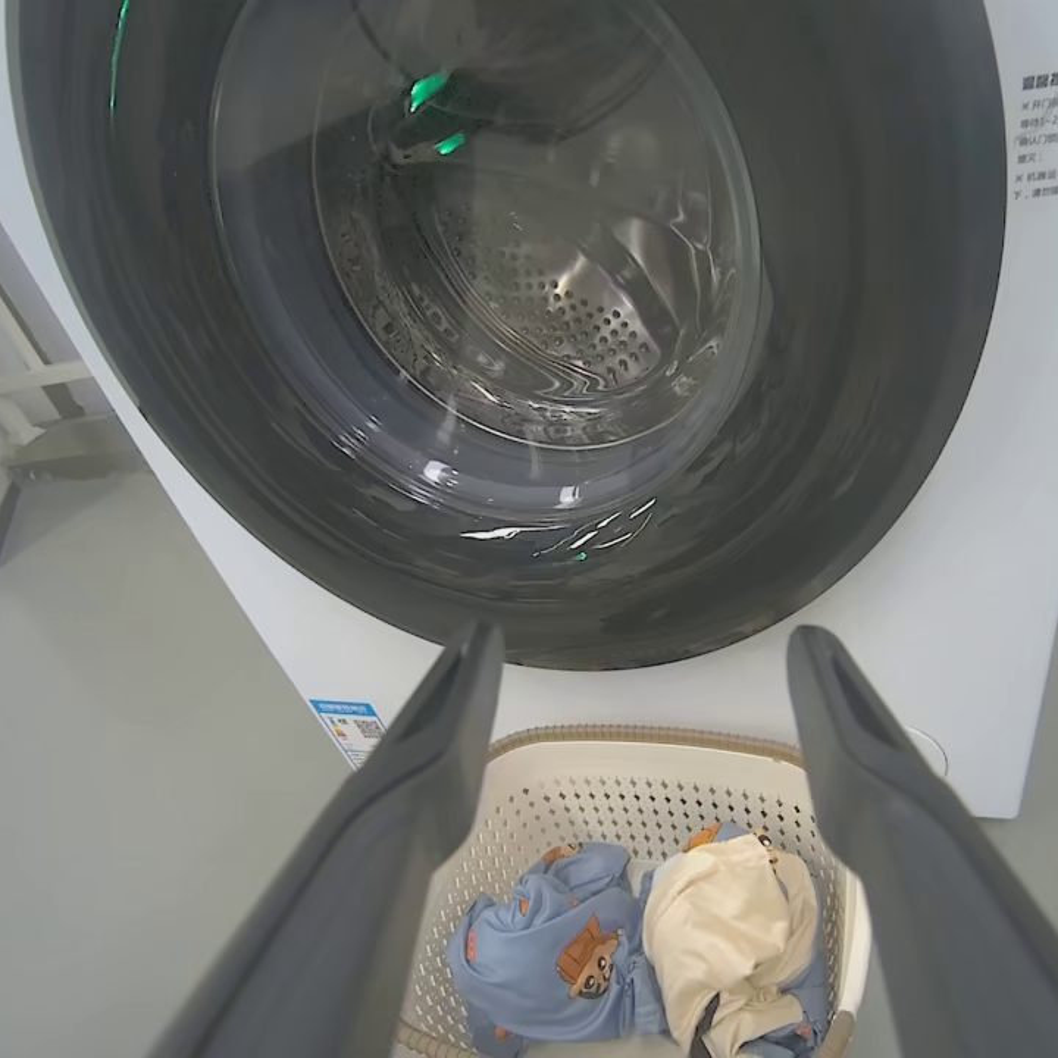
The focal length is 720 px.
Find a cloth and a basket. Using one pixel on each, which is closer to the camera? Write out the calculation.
Cloth: pixel (731, 901), depth ≈ 45.2 cm
Basket: pixel (626, 788), depth ≈ 57.3 cm
Comparison: 45.2 < 57.3
Closer: cloth
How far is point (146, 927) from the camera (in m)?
0.667
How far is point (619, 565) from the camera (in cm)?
43.7
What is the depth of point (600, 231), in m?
0.389
